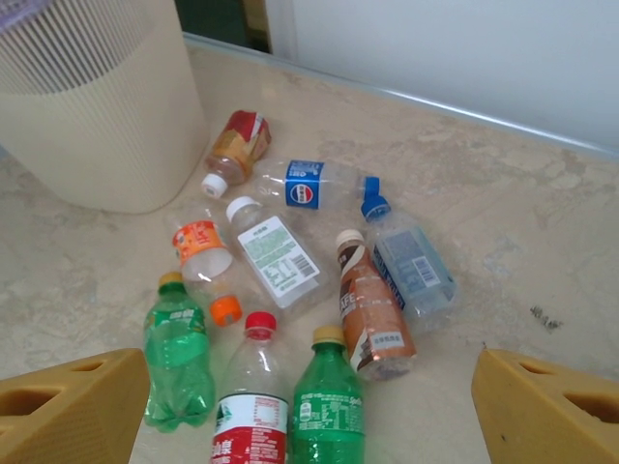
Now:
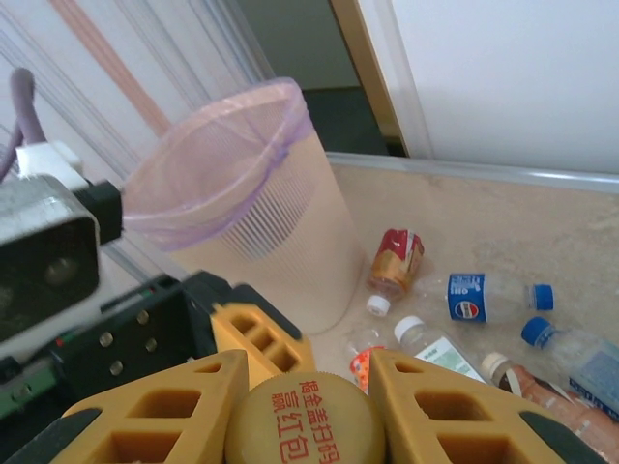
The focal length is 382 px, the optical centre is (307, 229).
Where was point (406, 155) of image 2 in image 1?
[270, 52]
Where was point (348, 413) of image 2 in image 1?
moved
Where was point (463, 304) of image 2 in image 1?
[299, 187]
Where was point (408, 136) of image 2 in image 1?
[275, 33]
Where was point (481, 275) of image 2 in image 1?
[320, 163]
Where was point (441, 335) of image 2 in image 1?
[274, 214]
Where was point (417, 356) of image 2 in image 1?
[246, 232]
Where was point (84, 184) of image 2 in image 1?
moved
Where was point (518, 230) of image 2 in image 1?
[361, 134]
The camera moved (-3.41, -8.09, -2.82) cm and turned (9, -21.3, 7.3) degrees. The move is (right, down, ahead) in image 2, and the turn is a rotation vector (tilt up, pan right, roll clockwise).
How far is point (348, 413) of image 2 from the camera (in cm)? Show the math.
Same point in image 1: it moved, so can't triangulate
Depth ≈ 7.2 cm
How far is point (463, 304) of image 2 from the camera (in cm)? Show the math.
Same point in image 1: (299, 187)
Lens distortion: small
With the camera's turn undone = (299, 187) rotated by (-9, 21.3, -7.3) degrees = (445, 239)
Shift in y = 239 − 304 = -65 px
Pixels from centre = 239 − 229 = 10 px
Depth = (focal length × move down − pixels from centre × move ahead) ÷ shift = (382 × (-8.09) − 10 × (-2.82)) ÷ (-65) = (-3090.38 − (-28.2)) ÷ (-65) = -3062.18 ÷ (-65) = 47.1 cm
